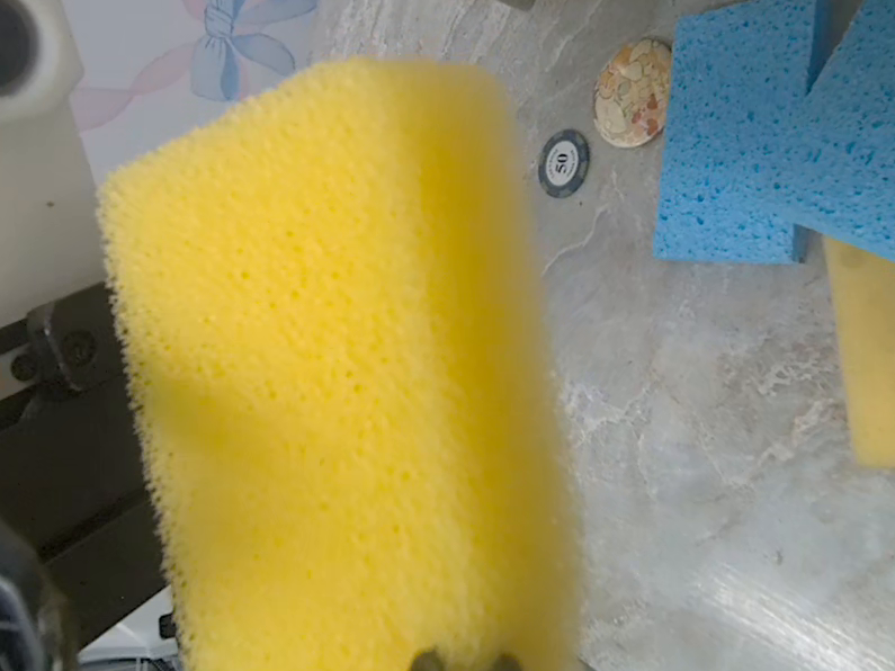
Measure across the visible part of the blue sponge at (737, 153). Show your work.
Physical span ≈ 12.0 cm
Edges: (726, 261), (753, 1)
Span in pixels = √((753 − 726)² + (261 − 1)²) = 261 px
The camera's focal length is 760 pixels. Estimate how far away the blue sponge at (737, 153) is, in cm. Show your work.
Depth = focal length × physical span / span in pixels = 760 × 12.0 / 261 = 34.9 cm
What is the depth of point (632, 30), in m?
0.441
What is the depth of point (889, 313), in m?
0.296
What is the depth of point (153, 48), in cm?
71.3
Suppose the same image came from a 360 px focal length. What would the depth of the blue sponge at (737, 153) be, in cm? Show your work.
Depth = focal length × physical span / span in pixels = 360 × 12.0 / 261 = 16.6 cm
